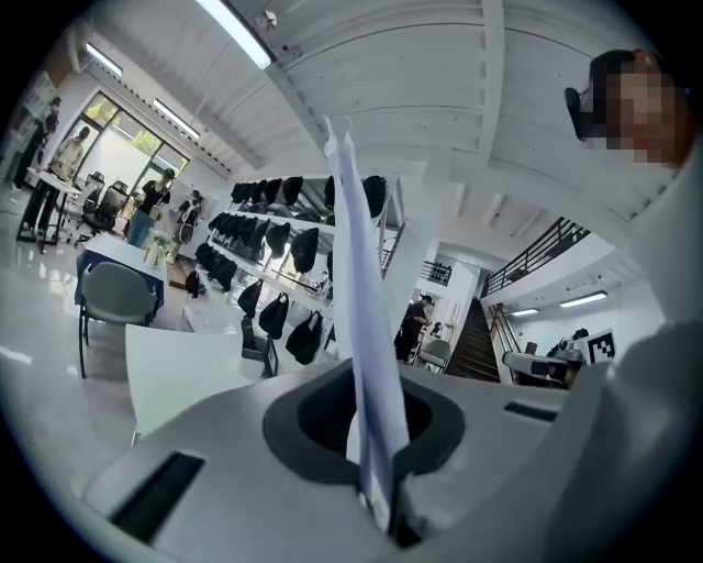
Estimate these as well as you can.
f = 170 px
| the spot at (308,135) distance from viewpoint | 1.6 m |
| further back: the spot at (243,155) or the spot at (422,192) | the spot at (243,155) |
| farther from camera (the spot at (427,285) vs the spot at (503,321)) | the spot at (427,285) |
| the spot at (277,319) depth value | 0.8 m |
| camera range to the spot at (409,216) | 1.3 m |
